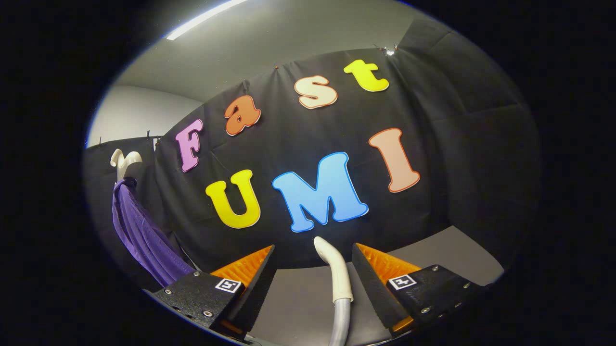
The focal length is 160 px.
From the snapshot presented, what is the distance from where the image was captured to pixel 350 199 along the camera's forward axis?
2.079 feet

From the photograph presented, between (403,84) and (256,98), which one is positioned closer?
(403,84)

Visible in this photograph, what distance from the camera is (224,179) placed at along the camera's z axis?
722 mm

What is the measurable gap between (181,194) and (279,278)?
806mm

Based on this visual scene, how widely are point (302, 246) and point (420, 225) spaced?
22.58 inches

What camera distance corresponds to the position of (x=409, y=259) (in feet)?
0.910

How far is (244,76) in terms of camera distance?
190.7 cm

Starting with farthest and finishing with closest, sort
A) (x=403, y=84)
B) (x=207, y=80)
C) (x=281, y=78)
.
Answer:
(x=207, y=80) > (x=281, y=78) > (x=403, y=84)

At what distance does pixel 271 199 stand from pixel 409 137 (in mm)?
695

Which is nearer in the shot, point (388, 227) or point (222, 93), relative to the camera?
point (388, 227)

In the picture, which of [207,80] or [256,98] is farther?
[207,80]

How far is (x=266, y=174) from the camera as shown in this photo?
69.5cm

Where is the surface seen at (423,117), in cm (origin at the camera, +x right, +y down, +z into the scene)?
(47.1, -30.0, 50.4)

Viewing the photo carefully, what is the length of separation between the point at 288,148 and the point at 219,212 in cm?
52.6

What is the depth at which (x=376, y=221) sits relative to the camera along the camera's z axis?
62.0 cm

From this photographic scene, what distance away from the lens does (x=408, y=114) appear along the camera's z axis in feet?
1.828

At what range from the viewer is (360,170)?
621mm

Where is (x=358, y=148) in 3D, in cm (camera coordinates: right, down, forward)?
(18.4, -14.6, 61.8)

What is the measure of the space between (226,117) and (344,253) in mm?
1000

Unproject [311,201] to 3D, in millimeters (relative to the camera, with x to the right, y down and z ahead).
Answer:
(-10, 107, 662)

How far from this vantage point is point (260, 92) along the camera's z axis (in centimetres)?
69.1

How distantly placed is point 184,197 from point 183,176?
149 mm

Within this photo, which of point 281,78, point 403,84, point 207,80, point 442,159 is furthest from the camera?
point 207,80
